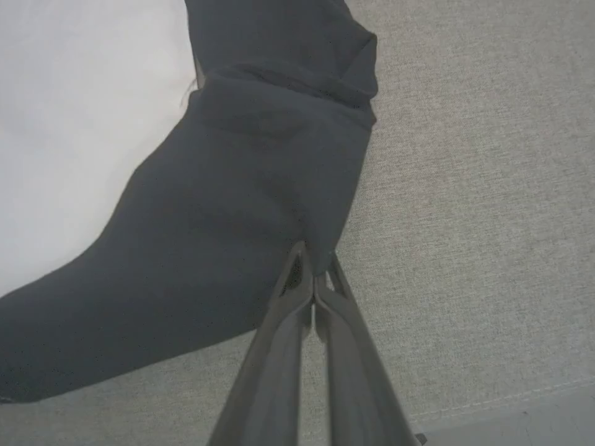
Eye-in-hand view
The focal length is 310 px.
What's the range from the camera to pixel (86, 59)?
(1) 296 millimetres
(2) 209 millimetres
2
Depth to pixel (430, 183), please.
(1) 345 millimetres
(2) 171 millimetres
2
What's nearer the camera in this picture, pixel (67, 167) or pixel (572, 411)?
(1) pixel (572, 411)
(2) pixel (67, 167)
1
